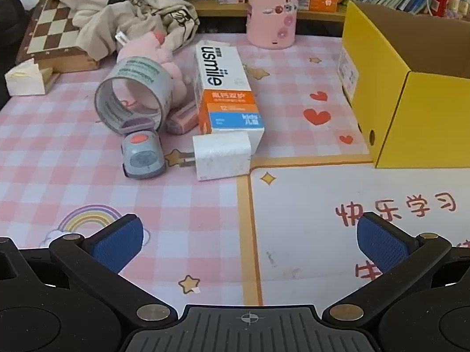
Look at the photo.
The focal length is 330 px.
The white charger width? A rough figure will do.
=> 52 mm
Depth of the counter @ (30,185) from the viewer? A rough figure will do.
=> 294 mm
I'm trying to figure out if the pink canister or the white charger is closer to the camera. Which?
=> the white charger
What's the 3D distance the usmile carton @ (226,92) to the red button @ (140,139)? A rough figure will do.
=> 103 mm
